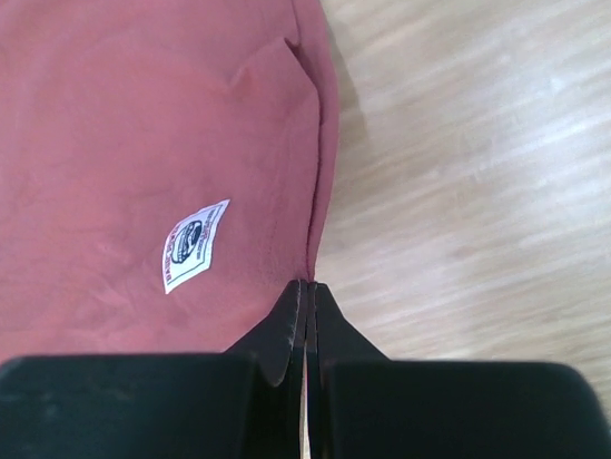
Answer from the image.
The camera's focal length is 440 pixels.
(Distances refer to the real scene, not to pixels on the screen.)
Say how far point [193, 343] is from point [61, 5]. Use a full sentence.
The distance separating point [193, 343] and point [61, 5] is roughly 8.3 inches.

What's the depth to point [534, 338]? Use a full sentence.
Point [534, 338] sits 9.2 inches from the camera.

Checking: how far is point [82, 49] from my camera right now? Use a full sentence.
Seen from the camera, point [82, 49] lies at a depth of 9.7 inches.

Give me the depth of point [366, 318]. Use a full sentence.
In camera coordinates, point [366, 318] has a depth of 10.1 inches.

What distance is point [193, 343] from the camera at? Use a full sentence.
The z-distance from the camera to point [193, 343] is 11.3 inches.

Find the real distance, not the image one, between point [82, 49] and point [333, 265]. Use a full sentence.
The estimated distance from point [333, 265] to point [82, 49] is 7.3 inches.

